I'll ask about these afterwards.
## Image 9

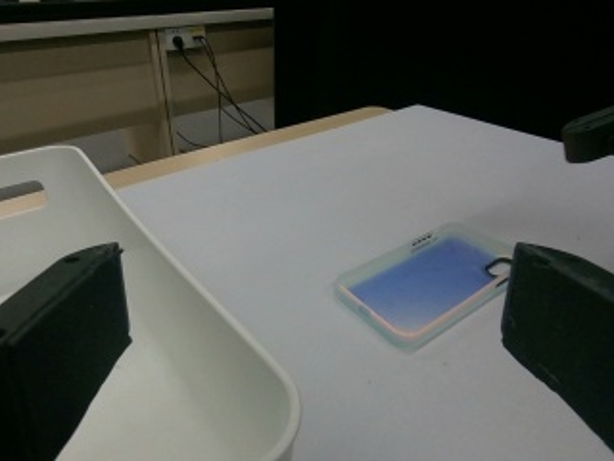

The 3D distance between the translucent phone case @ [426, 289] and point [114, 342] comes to 10 in.
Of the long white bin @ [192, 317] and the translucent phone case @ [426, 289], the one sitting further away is the translucent phone case.
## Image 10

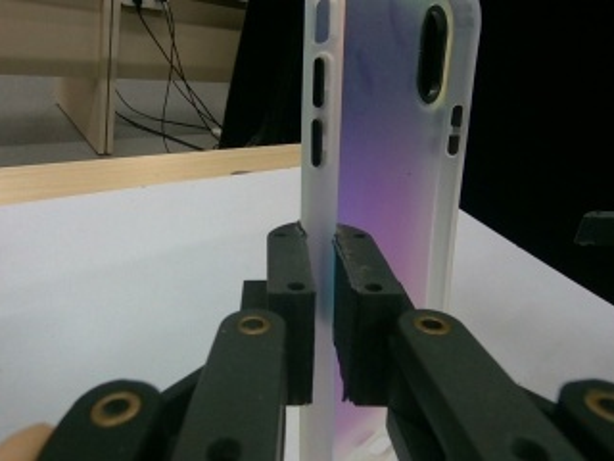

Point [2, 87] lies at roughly 72 in from the camera.
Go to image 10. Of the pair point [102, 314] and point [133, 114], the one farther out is point [133, 114].
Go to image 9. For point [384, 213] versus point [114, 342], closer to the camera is point [114, 342].
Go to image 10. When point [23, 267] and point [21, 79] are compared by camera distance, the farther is point [21, 79].
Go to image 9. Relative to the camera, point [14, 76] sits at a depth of 50 in.
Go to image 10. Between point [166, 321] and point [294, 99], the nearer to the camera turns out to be point [166, 321].
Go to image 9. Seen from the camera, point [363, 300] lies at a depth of 12 in.
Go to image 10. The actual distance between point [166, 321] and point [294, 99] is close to 48 in.
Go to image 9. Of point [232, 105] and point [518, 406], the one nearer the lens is point [518, 406].
